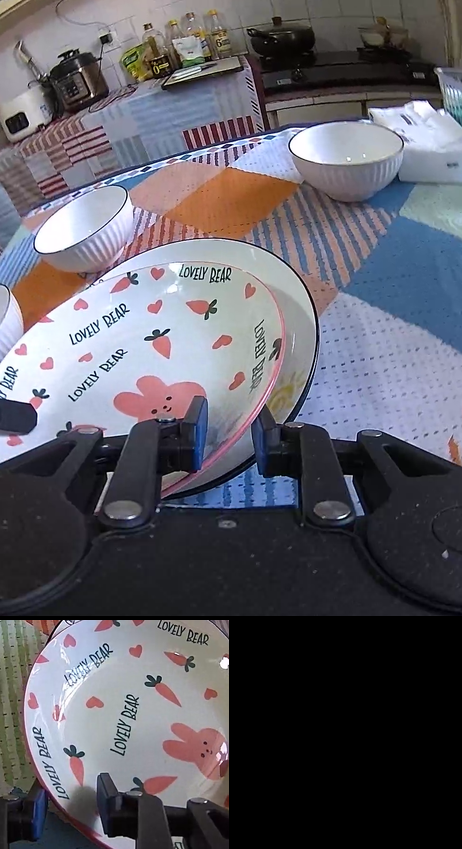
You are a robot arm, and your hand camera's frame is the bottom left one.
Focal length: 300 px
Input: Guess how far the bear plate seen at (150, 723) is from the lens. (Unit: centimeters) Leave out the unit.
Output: 20.7
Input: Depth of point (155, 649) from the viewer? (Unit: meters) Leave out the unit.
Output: 0.229
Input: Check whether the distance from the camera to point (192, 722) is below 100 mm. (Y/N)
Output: N
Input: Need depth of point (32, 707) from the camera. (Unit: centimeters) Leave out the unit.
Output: 16.1
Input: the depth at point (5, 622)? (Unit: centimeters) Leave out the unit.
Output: 24.1
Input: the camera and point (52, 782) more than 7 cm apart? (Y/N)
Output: Y
